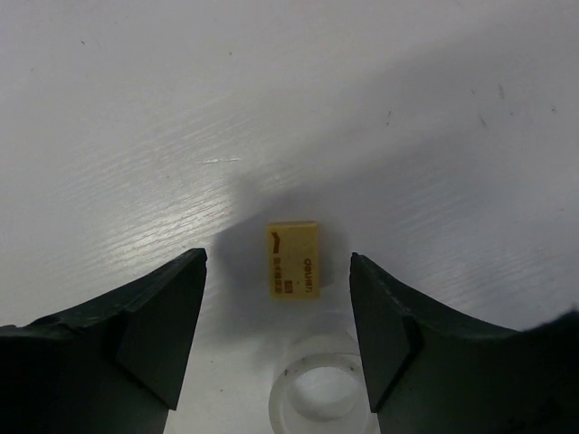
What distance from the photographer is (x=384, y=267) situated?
0.520 ft

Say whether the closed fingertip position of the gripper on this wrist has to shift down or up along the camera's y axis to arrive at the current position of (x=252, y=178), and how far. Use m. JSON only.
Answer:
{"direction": "up", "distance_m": 0.035}

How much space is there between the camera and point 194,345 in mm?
171

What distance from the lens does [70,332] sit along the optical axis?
63mm

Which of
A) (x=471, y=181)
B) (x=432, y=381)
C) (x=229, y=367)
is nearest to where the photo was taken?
(x=432, y=381)

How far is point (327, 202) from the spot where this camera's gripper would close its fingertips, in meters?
0.034

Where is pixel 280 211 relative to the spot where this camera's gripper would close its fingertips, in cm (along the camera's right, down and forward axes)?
(0.2, -2.1, 0.9)

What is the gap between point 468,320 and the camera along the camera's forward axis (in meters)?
0.079

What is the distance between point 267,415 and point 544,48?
20.2 centimetres

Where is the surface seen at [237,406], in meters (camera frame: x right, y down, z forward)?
(-0.026, 0.092, 0.174)

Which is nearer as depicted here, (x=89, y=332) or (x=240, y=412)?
(x=89, y=332)

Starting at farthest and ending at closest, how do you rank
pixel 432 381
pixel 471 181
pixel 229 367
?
1. pixel 229 367
2. pixel 471 181
3. pixel 432 381

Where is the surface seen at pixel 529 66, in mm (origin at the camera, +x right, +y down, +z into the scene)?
(97, -62, 142)

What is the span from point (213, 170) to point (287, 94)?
0.046 metres

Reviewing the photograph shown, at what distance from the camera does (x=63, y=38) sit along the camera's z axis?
6.05 inches

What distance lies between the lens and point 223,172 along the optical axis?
0.157m

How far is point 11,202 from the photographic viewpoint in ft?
0.546

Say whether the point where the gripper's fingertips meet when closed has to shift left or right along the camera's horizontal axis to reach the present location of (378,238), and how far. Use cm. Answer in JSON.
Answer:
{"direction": "right", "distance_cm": 4.5}

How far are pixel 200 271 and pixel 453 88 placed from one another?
0.129 meters

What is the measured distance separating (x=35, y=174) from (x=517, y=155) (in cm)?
21.4

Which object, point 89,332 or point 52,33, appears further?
point 52,33

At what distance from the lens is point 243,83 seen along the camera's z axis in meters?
0.151

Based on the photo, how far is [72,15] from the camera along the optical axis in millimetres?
152

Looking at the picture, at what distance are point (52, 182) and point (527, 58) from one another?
8.38 inches

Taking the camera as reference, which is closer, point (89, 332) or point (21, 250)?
point (89, 332)

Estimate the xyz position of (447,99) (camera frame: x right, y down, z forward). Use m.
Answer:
(0.065, -0.050, 0.146)

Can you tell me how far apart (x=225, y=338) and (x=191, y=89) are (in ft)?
0.377
